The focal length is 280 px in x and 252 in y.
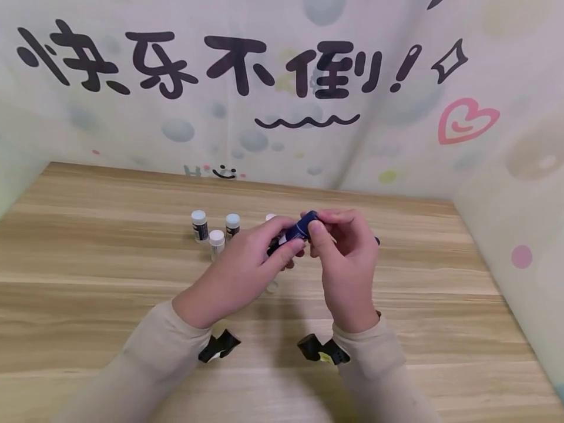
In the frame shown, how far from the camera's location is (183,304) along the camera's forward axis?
0.975 feet

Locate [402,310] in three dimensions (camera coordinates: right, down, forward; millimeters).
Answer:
(230, 208, 520)

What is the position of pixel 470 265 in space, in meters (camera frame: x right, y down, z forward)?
(0.440, 0.139, 0.623)

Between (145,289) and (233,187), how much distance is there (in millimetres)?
306

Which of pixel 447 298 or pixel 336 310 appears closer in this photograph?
pixel 336 310

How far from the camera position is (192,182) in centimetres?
67.7

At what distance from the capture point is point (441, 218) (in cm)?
70.3

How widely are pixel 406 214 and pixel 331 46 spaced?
0.461m

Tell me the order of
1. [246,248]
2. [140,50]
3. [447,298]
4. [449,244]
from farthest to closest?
[449,244] → [447,298] → [140,50] → [246,248]

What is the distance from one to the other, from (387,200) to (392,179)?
63 mm

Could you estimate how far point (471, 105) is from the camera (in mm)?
537

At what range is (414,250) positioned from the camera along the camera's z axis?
2.040 ft

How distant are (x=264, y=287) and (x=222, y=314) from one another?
0.168ft

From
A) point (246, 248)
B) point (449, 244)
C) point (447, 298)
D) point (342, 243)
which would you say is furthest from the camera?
point (449, 244)

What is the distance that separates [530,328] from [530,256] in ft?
0.513

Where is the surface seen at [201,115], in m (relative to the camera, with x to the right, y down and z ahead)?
(-0.151, -0.200, 0.541)

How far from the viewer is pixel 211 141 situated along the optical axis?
1.967 feet

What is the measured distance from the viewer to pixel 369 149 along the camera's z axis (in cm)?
61.5

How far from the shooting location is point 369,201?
699 mm

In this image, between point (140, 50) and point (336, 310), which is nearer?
point (336, 310)

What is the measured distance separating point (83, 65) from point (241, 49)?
0.821ft

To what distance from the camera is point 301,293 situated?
1.699ft

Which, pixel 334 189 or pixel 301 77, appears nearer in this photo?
pixel 301 77
